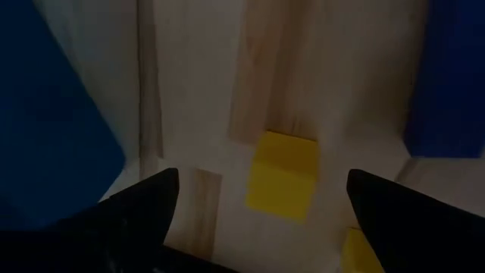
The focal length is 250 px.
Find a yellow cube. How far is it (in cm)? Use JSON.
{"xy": [284, 174], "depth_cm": 10.8}
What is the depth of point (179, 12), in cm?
11.4
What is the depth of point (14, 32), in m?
0.122
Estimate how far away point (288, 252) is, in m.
0.176
